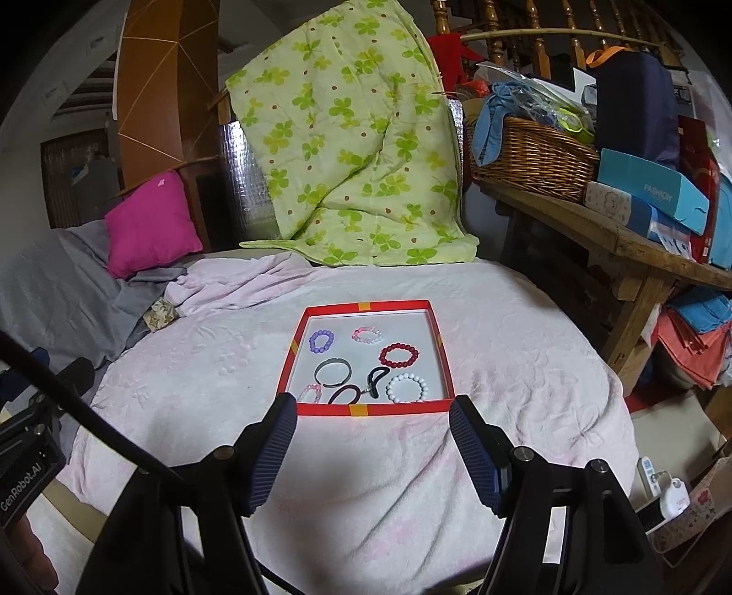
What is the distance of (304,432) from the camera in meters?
0.38

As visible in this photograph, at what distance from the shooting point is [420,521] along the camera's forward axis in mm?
266

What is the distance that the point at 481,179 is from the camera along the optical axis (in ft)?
2.56

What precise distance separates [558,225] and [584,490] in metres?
0.68

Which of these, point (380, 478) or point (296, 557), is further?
point (380, 478)

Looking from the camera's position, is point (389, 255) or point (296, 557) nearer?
point (296, 557)

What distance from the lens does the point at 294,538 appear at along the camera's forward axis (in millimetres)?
252

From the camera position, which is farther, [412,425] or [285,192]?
[285,192]

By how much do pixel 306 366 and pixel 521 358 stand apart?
397 millimetres

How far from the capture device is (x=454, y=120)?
83.0cm

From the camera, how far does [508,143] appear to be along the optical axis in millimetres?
596

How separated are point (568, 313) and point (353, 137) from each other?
38.68 inches

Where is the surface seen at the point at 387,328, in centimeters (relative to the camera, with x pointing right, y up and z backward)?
(3.3, -1.1, -56.0)

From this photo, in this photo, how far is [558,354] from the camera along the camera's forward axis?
1.528ft

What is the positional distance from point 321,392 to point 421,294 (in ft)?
1.21

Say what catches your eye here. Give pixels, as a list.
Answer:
- blue box (652, 195)

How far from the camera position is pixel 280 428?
9.7cm

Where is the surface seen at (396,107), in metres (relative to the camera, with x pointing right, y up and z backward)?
(0.094, 0.796, -0.816)
